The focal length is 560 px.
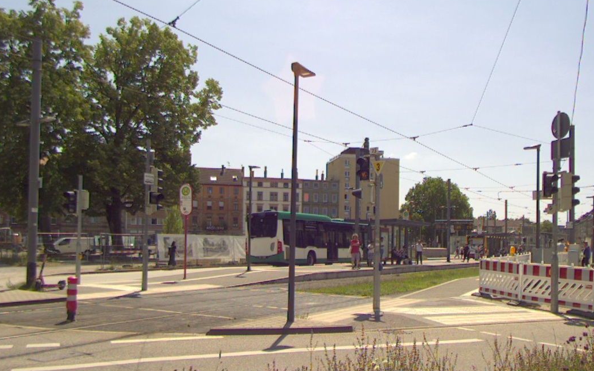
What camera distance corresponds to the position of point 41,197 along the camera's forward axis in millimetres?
43509

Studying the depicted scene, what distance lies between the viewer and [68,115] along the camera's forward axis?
142 feet

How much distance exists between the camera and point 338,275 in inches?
964

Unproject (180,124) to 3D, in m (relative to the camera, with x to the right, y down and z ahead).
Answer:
(-10.91, -5.42, 53.10)

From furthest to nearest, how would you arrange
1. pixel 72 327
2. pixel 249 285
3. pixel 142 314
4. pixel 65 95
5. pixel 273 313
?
pixel 65 95 > pixel 249 285 > pixel 142 314 > pixel 273 313 > pixel 72 327

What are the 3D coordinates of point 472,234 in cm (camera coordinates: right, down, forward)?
(2179, 588, 6900)

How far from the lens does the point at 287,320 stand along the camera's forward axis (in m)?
9.89

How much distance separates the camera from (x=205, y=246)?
36354mm

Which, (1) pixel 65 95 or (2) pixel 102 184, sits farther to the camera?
(2) pixel 102 184

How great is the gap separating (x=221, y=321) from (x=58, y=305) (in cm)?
473

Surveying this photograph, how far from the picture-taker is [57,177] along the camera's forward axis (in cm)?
4339

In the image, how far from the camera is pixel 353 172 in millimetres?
13292

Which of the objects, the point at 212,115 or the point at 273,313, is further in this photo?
the point at 212,115

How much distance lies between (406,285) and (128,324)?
38.6ft

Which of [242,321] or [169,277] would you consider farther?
[169,277]

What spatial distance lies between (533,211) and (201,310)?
12240 millimetres

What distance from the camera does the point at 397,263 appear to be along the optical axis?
1275 inches

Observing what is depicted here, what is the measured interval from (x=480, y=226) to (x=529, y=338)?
5411 cm

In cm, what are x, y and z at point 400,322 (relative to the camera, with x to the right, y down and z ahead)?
(193, 248, 1032)

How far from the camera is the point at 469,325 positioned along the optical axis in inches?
394

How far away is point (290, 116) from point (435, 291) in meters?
8.15

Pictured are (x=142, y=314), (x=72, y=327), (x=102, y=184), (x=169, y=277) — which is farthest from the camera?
(x=102, y=184)

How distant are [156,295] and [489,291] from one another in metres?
9.16
